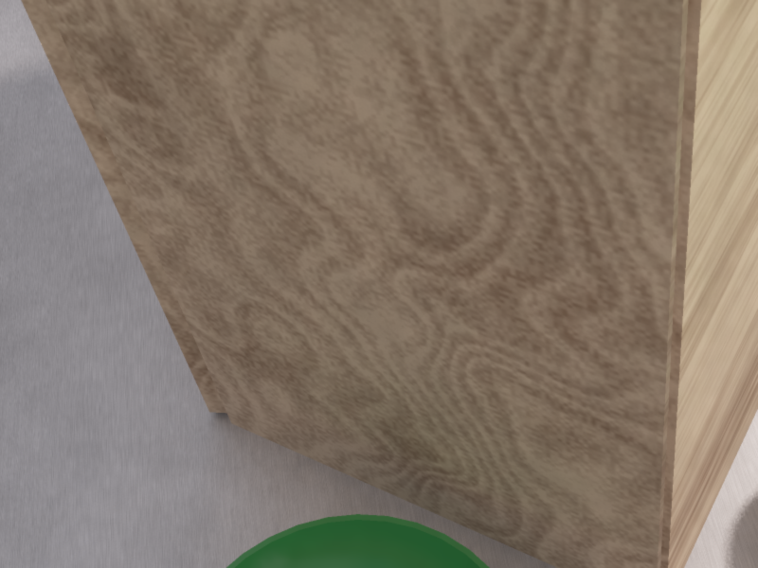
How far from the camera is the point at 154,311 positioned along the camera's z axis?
0.779 meters

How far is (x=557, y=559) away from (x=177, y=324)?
0.725 feet

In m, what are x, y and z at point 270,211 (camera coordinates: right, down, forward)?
(-0.043, -0.029, 0.523)

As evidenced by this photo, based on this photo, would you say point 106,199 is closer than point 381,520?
No

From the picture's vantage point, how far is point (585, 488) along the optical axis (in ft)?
1.848

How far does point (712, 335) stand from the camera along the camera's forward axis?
1.641ft

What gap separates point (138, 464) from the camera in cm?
71.4

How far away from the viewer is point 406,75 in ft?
1.356

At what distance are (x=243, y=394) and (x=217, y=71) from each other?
25.3cm

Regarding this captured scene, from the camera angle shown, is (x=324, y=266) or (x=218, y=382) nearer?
(x=324, y=266)

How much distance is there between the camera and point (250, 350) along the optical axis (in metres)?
0.635

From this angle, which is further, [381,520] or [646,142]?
[381,520]

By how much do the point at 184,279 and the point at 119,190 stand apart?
0.183 ft

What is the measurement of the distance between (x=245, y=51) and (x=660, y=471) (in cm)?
23.1

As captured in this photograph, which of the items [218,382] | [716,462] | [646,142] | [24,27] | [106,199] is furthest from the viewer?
[24,27]

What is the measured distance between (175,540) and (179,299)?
0.445ft

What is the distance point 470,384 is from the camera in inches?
21.49

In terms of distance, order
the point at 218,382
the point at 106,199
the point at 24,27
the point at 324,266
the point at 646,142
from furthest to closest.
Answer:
the point at 24,27
the point at 106,199
the point at 218,382
the point at 324,266
the point at 646,142

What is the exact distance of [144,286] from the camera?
0.793 meters

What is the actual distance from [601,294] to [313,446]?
0.274 metres

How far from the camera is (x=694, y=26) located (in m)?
0.342

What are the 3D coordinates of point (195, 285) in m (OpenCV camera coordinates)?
(-0.086, 0.001, 0.611)

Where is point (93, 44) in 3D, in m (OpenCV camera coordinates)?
(-0.108, -0.091, 0.496)
